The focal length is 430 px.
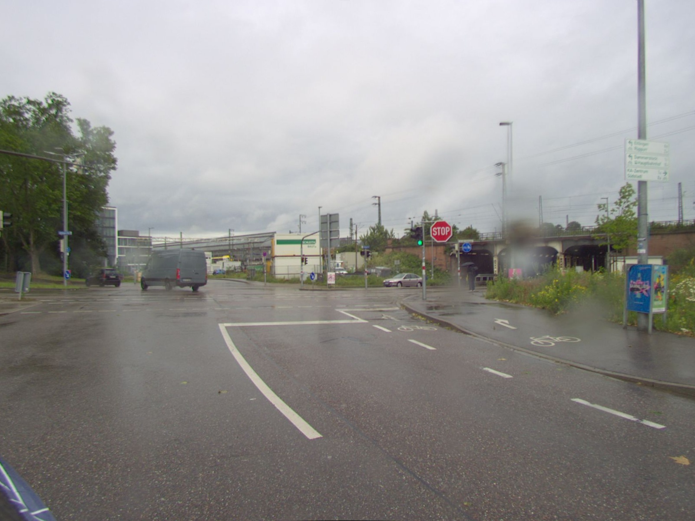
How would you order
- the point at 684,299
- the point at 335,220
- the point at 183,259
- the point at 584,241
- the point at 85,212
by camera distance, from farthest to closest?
1. the point at 85,212
2. the point at 584,241
3. the point at 335,220
4. the point at 183,259
5. the point at 684,299

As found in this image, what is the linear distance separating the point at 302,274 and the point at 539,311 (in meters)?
37.2

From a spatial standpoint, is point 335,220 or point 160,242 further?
point 160,242

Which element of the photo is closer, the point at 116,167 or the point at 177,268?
the point at 177,268

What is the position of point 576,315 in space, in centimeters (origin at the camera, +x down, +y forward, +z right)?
(133, 1070, 566)

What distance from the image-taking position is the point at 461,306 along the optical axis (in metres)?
28.4

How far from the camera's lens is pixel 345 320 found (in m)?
11.2

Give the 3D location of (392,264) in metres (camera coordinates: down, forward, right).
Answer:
(0.57, 61.31, 6.36)

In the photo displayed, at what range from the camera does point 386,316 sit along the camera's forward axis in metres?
12.5

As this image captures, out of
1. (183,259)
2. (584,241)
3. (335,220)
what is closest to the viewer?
(183,259)

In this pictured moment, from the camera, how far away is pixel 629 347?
328 inches

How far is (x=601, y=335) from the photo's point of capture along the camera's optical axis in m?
9.94

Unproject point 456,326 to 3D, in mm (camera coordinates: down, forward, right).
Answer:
(1467, 9968, 2503)

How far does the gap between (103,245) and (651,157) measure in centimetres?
6222

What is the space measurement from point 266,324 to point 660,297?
8180mm

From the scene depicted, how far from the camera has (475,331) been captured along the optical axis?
30.5 feet

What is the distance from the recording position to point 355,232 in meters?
64.6

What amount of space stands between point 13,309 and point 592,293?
59.0 feet

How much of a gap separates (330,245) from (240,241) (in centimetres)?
2923

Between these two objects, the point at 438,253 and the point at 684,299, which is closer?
the point at 684,299

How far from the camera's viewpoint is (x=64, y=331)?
9574mm

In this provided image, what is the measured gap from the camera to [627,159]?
7.98 meters

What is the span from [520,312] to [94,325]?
1292 centimetres
